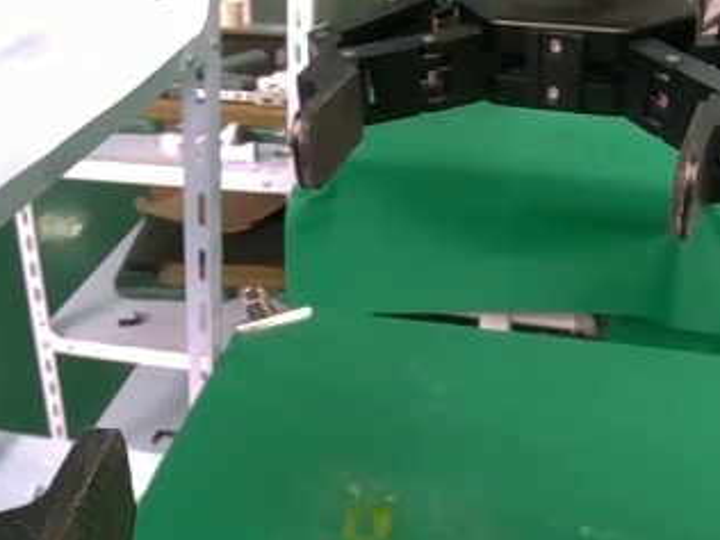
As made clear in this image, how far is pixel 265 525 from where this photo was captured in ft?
2.215

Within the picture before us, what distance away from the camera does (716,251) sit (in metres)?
1.350

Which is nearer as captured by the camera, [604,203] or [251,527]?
[251,527]

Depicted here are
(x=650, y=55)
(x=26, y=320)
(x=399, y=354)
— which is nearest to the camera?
(x=650, y=55)

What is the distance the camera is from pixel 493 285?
55.64 inches

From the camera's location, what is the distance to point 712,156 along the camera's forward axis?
0.822ft

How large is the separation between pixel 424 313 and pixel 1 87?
92.4 centimetres

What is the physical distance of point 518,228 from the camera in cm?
137.9

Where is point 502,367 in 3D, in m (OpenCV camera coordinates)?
(0.127, 0.088, 0.873)

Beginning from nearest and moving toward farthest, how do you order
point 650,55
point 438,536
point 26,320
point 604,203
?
point 650,55
point 438,536
point 604,203
point 26,320

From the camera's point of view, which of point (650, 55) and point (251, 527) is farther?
point (251, 527)

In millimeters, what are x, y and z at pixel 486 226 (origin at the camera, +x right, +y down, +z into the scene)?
(176, -56, 1385)

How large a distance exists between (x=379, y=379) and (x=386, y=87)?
1.804ft

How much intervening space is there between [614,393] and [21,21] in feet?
1.766

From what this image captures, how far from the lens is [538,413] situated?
0.812 meters

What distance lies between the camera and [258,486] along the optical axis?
28.19 inches

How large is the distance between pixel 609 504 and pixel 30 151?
18.19 inches

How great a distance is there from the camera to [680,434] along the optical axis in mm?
792

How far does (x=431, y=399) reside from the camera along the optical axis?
2.694 ft

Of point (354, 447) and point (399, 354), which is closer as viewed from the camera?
point (354, 447)

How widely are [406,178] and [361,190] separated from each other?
0.066m

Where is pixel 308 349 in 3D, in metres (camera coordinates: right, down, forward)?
(-0.045, 0.073, 0.890)

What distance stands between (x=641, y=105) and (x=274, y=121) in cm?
132.0
